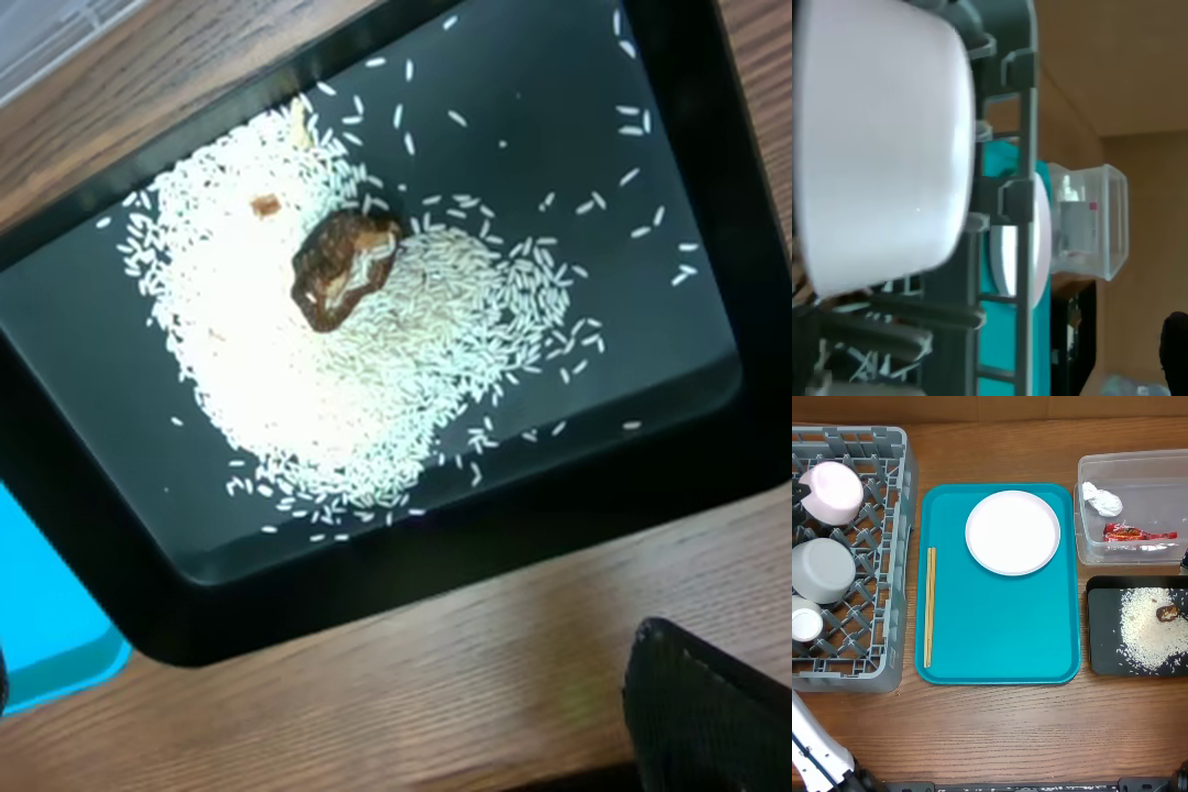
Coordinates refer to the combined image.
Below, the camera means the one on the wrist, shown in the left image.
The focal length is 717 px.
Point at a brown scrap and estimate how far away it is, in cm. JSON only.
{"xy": [343, 260], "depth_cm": 23.3}
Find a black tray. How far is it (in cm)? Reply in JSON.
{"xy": [757, 430], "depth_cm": 24.8}
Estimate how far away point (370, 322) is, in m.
0.261
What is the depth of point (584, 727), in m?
0.341
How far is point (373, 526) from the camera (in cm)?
30.3
